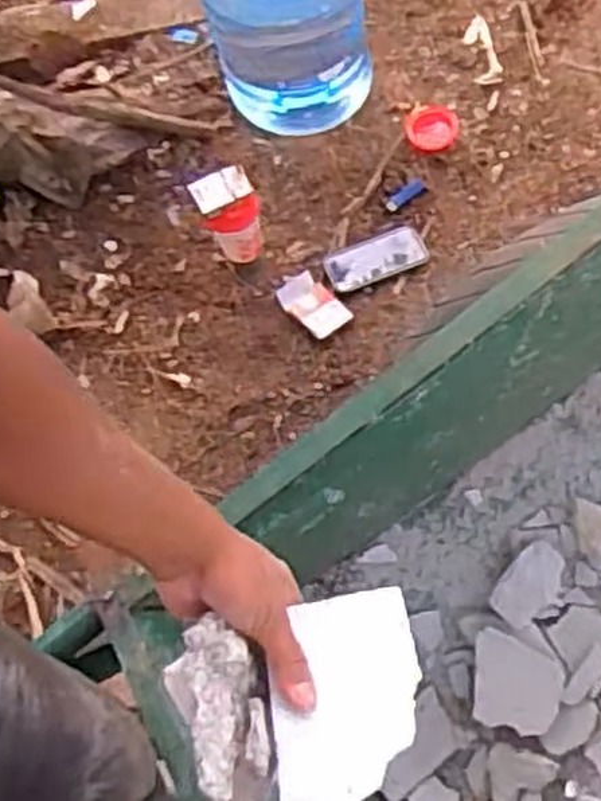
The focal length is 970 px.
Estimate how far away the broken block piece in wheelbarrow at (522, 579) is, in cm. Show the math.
Edge pixels: (560, 553), (503, 620)
Real size ≈ 10.4 cm
Size in pixels = sqrt((560 - 503)^2 + (620 - 553)^2) = 88 px
Depth = focal length * real size / size in pixels = 970 * 10.4 / 88 = 114.6 cm
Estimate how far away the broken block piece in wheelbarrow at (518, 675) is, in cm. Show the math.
Edge pixels: (520, 639), (520, 736)
Real size ≈ 11.1 cm
Size in pixels = 736 - 639 = 97 px
Depth = focal length * real size / size in pixels = 970 * 11.1 / 97 = 111.0 cm
